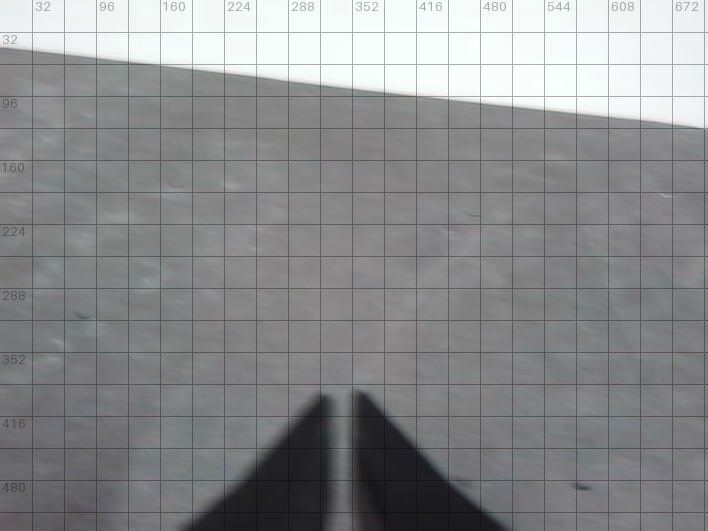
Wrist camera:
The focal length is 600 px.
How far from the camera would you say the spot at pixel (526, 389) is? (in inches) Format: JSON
{"value_in": 12.1}
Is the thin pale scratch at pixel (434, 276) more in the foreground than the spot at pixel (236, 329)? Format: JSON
{"value": false}
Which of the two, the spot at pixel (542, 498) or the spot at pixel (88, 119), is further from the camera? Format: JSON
{"value": "spot at pixel (88, 119)"}
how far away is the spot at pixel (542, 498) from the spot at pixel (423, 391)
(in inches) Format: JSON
{"value_in": 2.8}
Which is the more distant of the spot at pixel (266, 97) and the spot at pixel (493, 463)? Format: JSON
{"value": "spot at pixel (266, 97)"}
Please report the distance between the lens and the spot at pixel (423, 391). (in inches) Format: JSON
{"value_in": 11.7}
